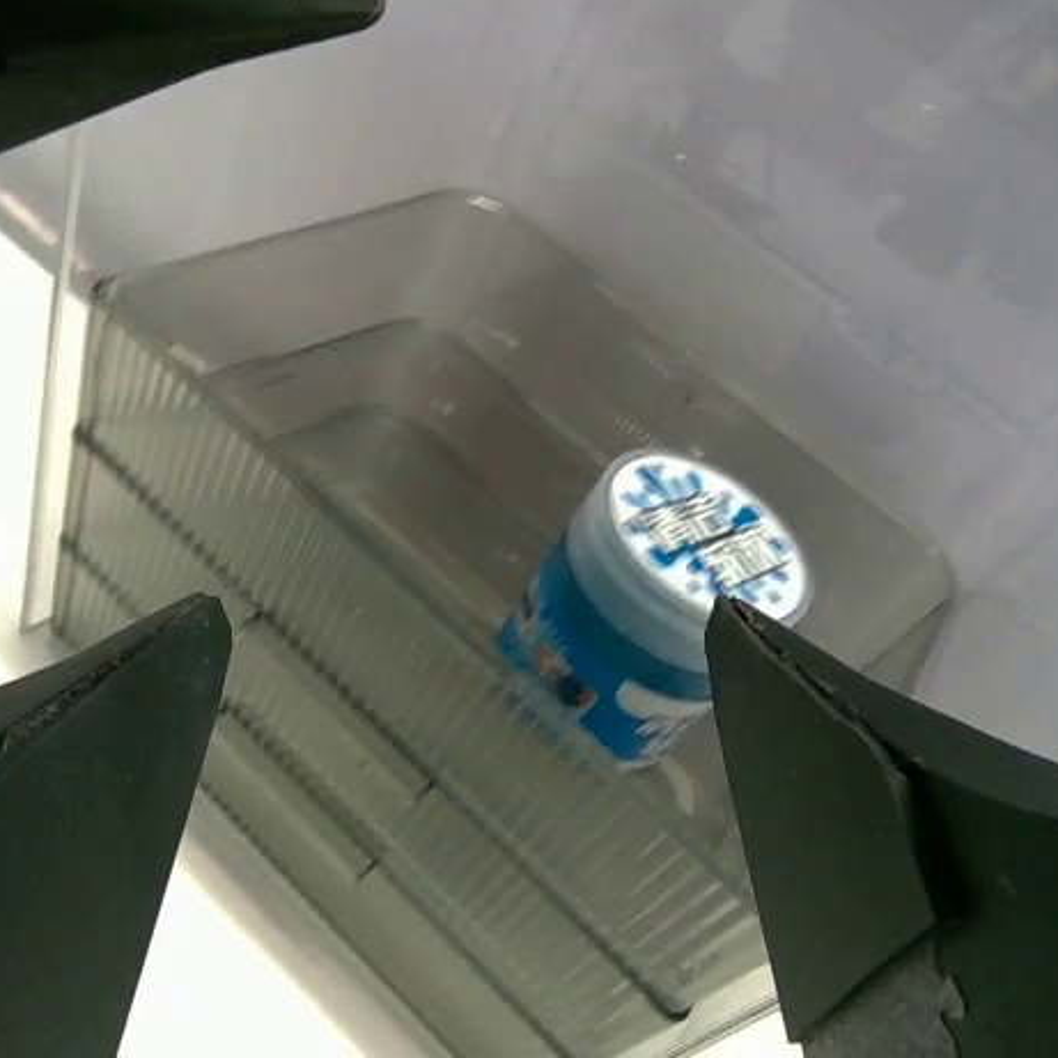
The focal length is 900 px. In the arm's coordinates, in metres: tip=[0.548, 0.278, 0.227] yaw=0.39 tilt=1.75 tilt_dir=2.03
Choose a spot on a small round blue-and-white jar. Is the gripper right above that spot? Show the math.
Small round blue-and-white jar: at (664, 611)
Spot straight below the gripper: (215, 1050)
Error right in the image ≈ 0.063 m
Error up in the image ≈ 0.053 m
Image right, in the arm's axes = (cos(yaw), sin(yaw)) = (cos(0.39), sin(0.39)) = (0.925, 0.380)
Image up, in the arm's axes = (-sin(yaw), cos(yaw)) = (-0.380, 0.925)
Move = error right × image right + error up × image up = 0.063 × (0.925, 0.380) + 0.053 × (-0.380, 0.925) = (0.038, 0.073) m
New position = tip + move = (0.548, 0.278) + (0.038, 0.073) = (0.586, 0.351) m
Distance to move = √(0.038² + 0.073²) = 0.082 m
Lined up (within 0.02 m)? 0.082 ≥ 0.02, so no
